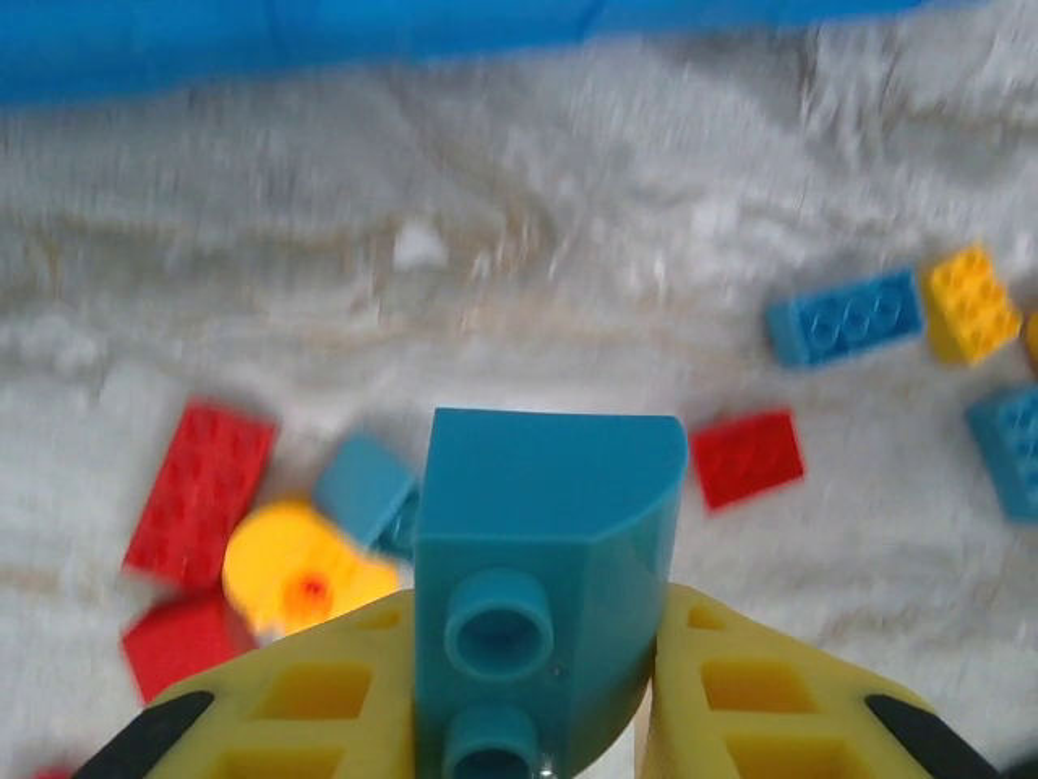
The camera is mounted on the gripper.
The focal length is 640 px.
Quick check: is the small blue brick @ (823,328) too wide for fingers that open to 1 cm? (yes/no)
yes
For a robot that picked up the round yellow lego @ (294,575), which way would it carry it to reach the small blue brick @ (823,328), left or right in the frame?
right
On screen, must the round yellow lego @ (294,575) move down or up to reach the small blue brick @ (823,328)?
up
